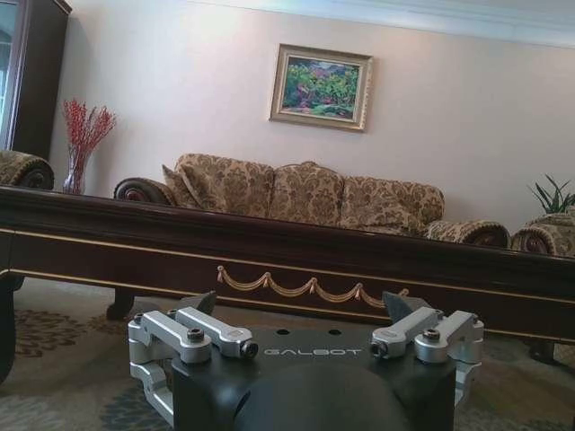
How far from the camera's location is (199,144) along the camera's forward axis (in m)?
2.94

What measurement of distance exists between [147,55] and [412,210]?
250.9cm

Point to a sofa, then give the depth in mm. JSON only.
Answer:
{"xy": [296, 192], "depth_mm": 2622}

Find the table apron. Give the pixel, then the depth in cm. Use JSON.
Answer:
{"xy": [305, 270], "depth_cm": 82.6}

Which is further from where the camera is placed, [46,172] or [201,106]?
[201,106]

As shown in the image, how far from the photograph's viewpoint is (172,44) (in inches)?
116.60

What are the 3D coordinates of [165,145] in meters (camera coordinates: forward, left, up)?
(2.940, 0.974, 0.611)

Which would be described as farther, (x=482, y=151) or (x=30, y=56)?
(x=482, y=151)

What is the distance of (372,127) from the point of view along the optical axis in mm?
2946

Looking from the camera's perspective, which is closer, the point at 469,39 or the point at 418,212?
the point at 418,212

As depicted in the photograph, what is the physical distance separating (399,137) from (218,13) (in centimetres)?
185.8

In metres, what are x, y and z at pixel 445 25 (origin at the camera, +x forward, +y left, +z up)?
(2.959, -1.388, 1.640)

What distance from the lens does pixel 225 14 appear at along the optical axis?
9.742 feet

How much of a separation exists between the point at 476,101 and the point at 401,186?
1.11m

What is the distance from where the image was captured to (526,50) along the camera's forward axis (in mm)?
2965

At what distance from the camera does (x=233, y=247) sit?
32.48 inches

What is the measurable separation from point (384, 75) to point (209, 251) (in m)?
2.69

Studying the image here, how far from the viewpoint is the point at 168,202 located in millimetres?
2020

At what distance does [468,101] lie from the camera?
2951 mm
